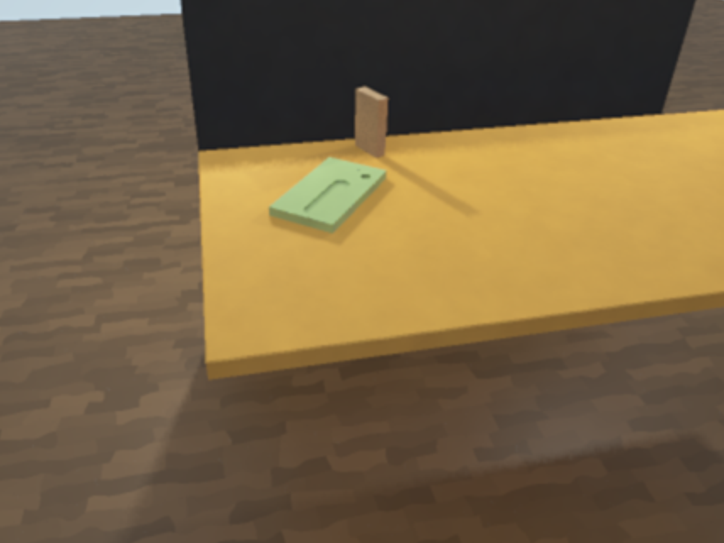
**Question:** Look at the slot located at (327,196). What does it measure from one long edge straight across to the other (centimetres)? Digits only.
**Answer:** 2.9

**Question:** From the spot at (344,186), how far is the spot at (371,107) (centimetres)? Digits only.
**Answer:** 18.3

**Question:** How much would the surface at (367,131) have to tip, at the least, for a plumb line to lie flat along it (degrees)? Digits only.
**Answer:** 0

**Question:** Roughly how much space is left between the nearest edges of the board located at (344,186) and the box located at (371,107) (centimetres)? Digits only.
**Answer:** 6.6

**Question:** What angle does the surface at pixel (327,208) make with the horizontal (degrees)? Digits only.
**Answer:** 7

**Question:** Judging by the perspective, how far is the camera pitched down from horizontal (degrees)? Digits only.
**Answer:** 36

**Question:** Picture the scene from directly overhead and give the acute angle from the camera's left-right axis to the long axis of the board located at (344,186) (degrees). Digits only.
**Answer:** 65

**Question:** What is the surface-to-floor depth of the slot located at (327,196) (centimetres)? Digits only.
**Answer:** 0.5

